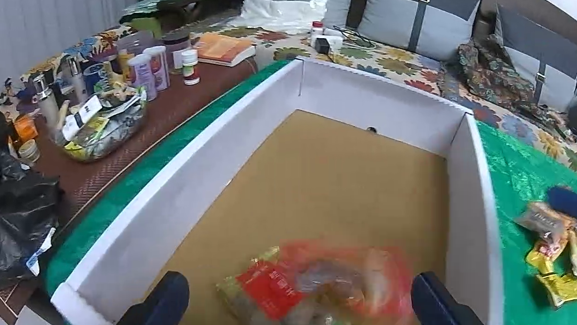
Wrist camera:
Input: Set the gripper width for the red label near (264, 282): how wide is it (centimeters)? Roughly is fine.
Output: 3
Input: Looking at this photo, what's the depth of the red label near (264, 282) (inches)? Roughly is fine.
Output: 9
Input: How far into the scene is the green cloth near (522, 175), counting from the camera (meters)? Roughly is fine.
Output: 0.46
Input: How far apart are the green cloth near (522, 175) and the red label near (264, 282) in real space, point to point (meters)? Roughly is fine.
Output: 0.56
